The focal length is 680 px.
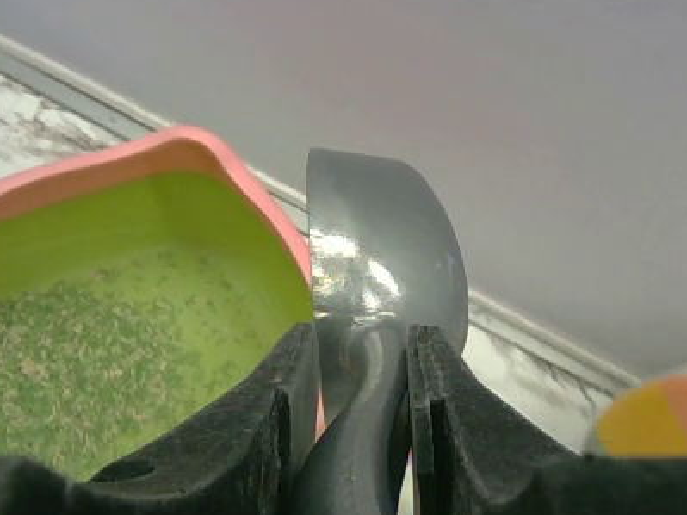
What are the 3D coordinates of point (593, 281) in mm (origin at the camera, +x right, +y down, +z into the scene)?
(215, 21, 568)

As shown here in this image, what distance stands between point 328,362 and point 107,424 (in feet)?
1.335

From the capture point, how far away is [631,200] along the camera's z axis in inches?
19.11

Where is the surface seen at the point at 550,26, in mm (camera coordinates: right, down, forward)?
(130, -145, 416)

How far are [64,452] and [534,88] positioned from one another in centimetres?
41.6

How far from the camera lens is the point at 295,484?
10.3 cm

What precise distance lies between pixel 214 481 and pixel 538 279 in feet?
1.850

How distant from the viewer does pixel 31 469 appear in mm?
38

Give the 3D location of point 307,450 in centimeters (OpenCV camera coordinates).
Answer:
(-0.6, 3.5, 12.5)

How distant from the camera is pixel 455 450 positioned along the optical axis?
0.080m

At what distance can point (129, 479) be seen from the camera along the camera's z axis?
70 mm

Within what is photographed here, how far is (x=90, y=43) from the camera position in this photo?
64.0 cm

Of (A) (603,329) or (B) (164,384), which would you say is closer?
(B) (164,384)

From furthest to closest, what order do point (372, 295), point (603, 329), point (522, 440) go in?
point (603, 329) → point (372, 295) → point (522, 440)

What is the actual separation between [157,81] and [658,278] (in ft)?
1.554

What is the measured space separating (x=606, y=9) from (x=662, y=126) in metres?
0.090

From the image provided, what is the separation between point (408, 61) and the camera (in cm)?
48.8

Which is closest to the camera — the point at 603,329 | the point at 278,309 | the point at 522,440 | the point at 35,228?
the point at 522,440

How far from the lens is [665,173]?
45.5 cm

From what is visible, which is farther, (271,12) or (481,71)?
(271,12)

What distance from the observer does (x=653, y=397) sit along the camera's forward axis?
1.391 feet

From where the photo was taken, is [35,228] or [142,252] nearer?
[35,228]

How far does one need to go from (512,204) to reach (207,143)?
0.801 feet
